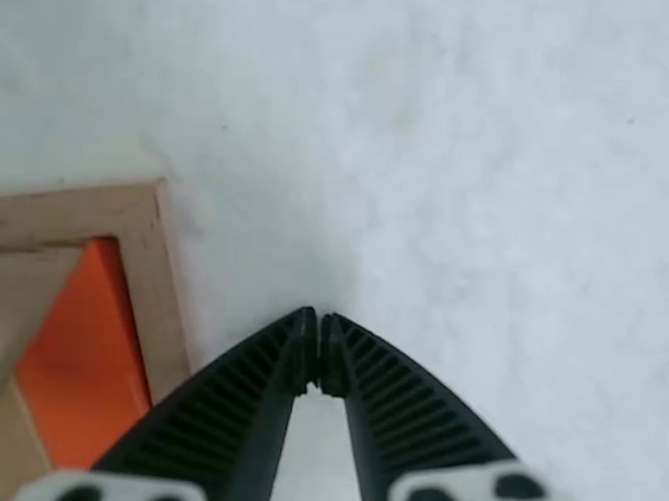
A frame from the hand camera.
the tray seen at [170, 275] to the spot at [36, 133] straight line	38 mm
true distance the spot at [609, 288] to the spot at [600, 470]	52 mm
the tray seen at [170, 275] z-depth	113 mm
